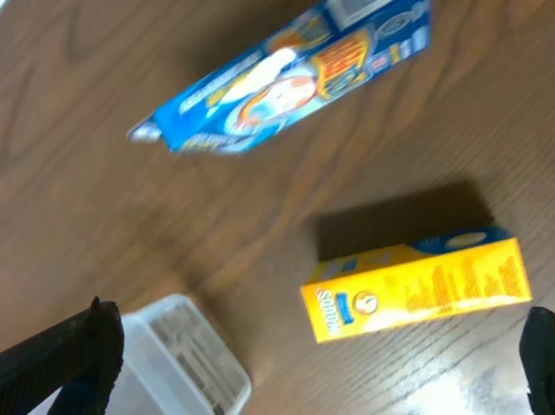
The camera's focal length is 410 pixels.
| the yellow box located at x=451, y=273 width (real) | 5.2 cm. |
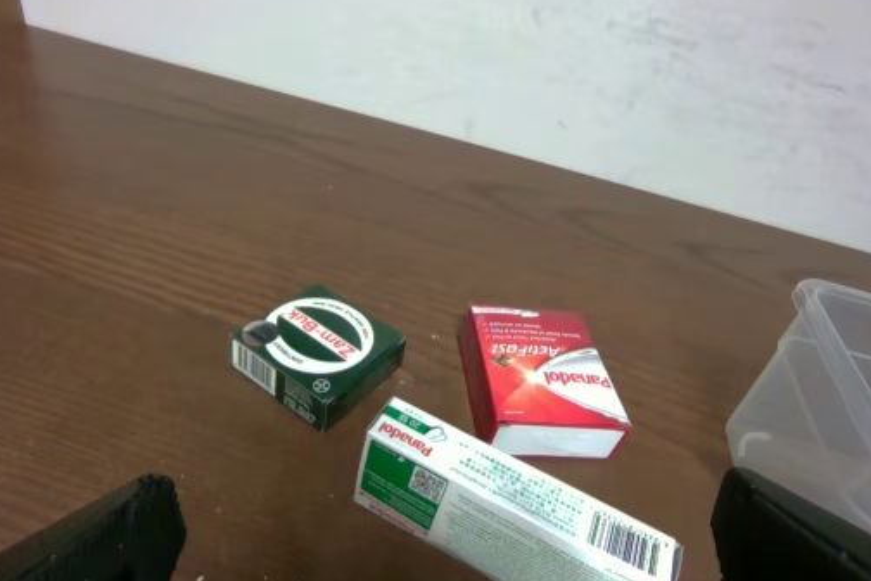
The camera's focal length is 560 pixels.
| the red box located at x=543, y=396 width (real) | 7.7 cm. |
